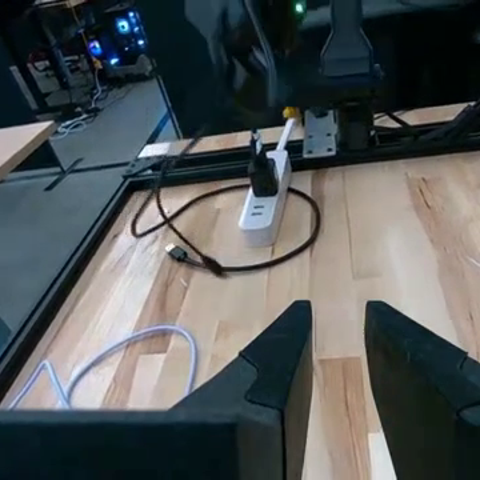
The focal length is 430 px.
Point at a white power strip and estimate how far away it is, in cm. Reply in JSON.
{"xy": [262, 214], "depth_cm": 53.4}
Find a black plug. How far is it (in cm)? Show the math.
Position in the image: (262, 164)
Endpoints: (254, 130), (266, 196)
Span in pixels = √((266 − 254)² + (196 − 130)²) = 67 px
True span ≈ 8.9 cm
Depth = focal length × true span / span in pixels = 430 × 8.9 / 67 = 57.1 cm
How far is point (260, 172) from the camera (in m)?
0.549
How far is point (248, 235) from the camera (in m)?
0.521
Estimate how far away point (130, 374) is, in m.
0.404
